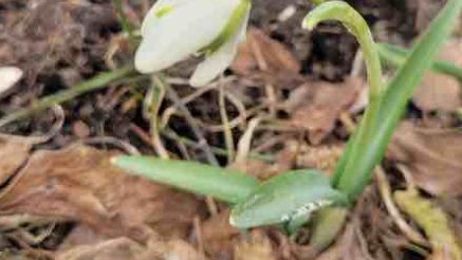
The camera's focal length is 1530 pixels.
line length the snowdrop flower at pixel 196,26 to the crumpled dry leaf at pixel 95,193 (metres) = 0.059
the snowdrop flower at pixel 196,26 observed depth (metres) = 0.222
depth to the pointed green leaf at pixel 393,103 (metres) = 0.249
